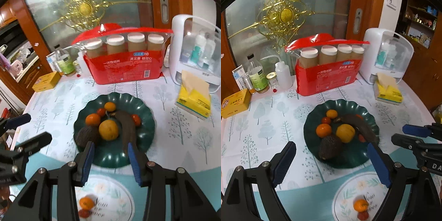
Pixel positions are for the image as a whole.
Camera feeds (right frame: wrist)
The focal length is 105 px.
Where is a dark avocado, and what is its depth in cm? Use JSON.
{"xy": [330, 147], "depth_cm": 25.1}
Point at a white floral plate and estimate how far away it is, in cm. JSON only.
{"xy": [344, 197], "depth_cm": 22.0}
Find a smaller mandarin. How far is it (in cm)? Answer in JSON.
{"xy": [332, 113], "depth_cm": 34.2}
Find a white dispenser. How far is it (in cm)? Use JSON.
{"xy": [385, 56], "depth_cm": 43.6}
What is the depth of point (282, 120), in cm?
34.6
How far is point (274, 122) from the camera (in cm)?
33.8
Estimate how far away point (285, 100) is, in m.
0.402
